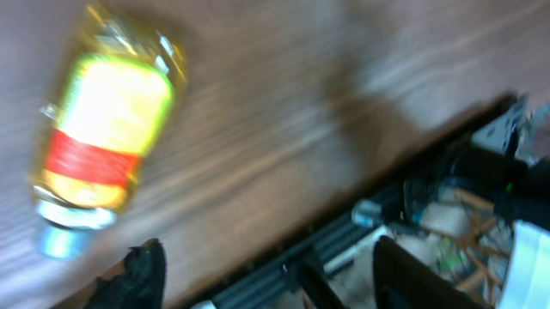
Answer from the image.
physical length of the bottle @ (119, 85): 18.6 cm.
the bottle @ (119, 85) depth from viewpoint: 17.0 cm.
